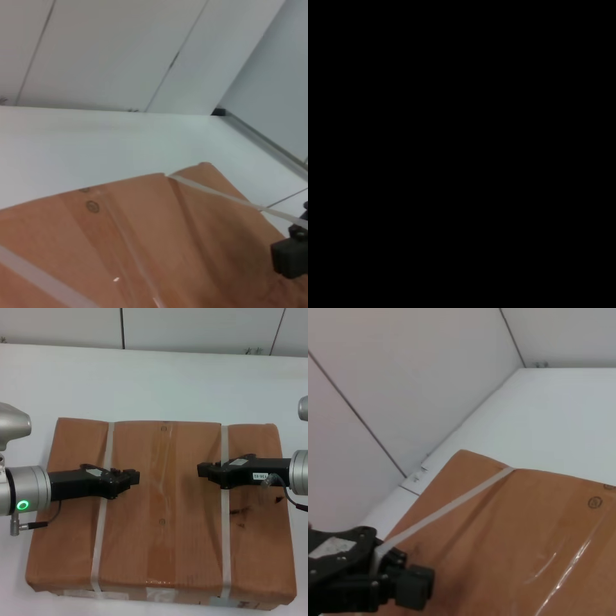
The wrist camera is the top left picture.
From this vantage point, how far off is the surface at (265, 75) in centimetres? 130.0cm
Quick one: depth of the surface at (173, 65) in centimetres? 103.2cm
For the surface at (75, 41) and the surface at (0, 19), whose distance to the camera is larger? The surface at (75, 41)
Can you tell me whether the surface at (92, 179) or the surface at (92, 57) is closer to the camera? The surface at (92, 179)
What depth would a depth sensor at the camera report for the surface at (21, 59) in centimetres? 70.7cm
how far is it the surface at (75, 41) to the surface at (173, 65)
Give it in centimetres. 33.8cm
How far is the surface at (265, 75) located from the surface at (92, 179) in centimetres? 84.2cm
